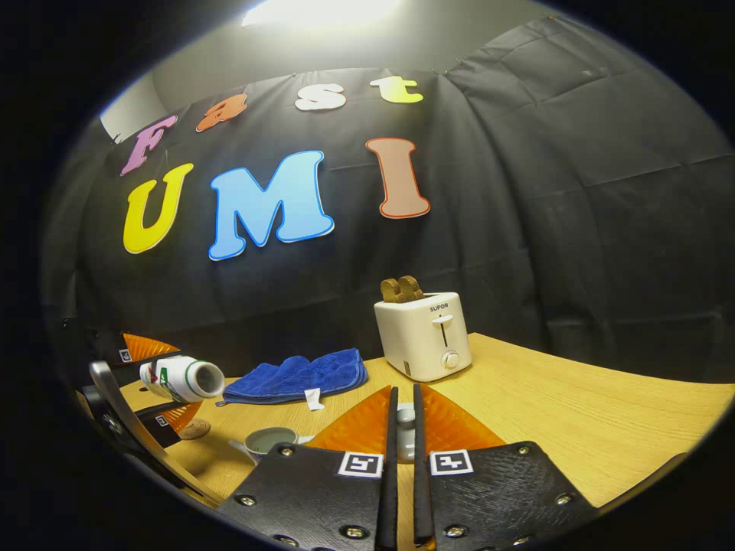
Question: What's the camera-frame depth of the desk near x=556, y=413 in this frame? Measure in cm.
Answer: I'd estimate 17.0 cm.

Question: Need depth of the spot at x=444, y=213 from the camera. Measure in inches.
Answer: 29.3 in.

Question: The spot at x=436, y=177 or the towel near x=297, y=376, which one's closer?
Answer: It looks like the towel near x=297, y=376 is nearer.

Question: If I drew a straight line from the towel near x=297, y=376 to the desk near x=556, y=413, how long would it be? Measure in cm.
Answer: About 45.7 cm apart.

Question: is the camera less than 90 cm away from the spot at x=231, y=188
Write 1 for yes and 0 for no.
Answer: 1

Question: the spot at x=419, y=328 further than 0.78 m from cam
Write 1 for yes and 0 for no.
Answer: 0

